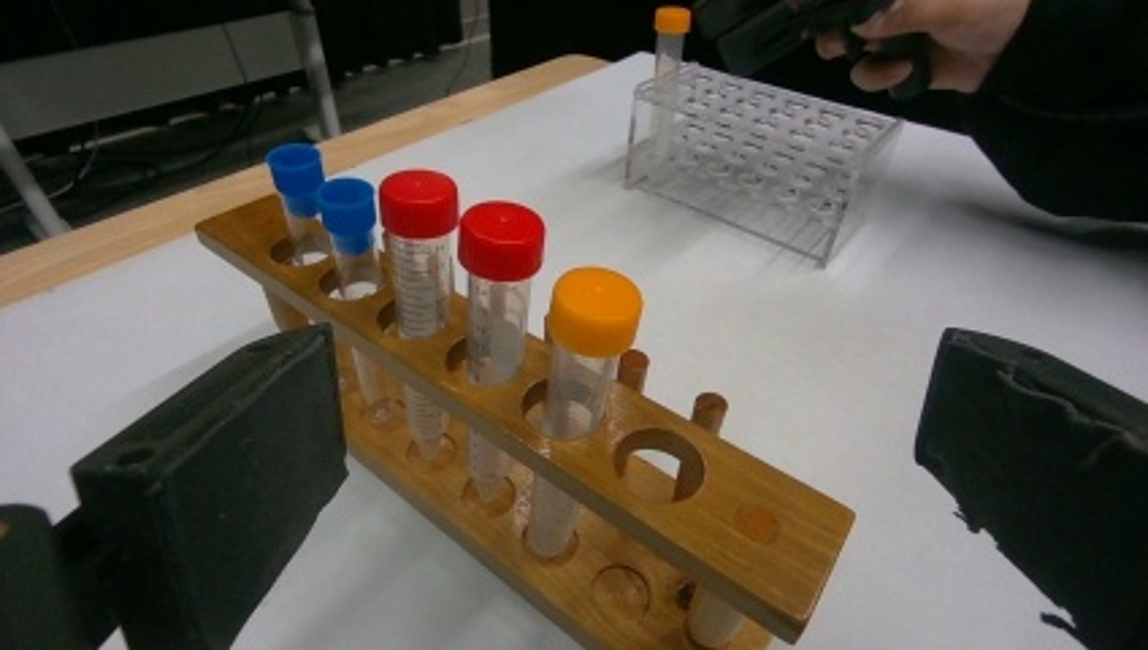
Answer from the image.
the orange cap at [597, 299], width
Around 2.0cm, I'd say.
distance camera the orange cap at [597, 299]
Around 13.3cm.
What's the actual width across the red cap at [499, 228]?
Somewhere near 2.0cm.
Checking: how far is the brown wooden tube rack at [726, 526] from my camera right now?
I'd say 13.5cm.
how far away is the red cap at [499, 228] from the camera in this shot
The red cap at [499, 228] sits about 14.2cm away.
